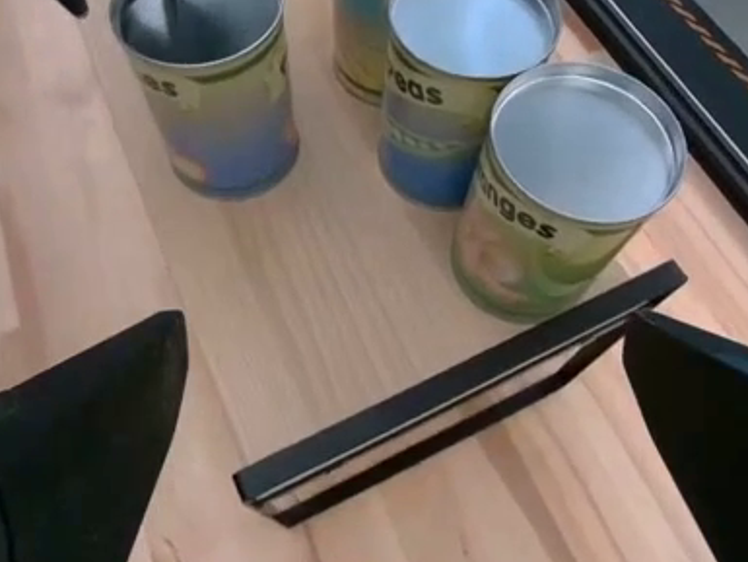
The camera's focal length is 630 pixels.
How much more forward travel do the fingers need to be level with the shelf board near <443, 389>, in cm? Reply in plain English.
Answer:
Depth-wise, along the approach, the shelf board near <443, 389> lies in front of the fingers by 11 cm.
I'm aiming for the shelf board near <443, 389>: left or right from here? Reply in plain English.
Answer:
Relative to the gripper, the shelf board near <443, 389> is on the right.
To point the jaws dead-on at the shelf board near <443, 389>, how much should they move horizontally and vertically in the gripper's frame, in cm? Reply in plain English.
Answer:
The in-plane displacement from the gripper axis to the shelf board near <443, 389> amounts to 2 cm to the right and 9 cm down.
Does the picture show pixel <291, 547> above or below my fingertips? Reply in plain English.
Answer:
In the picture, pixel <291, 547> is below the fingertips.
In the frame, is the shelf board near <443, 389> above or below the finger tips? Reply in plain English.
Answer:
The shelf board near <443, 389> appears below the finger tips in the frame.
